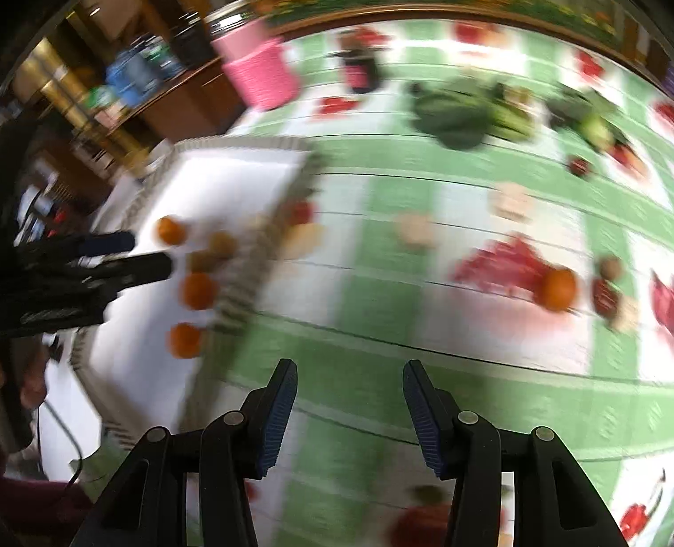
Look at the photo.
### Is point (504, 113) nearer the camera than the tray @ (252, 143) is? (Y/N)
Y

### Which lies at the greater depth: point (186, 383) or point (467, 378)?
Point (186, 383) is the farther one.

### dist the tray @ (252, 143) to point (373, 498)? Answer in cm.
approx 32.6 cm

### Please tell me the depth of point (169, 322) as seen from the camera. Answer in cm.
Approximately 22.3 cm.

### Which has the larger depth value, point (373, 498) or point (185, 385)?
Looks like point (185, 385).

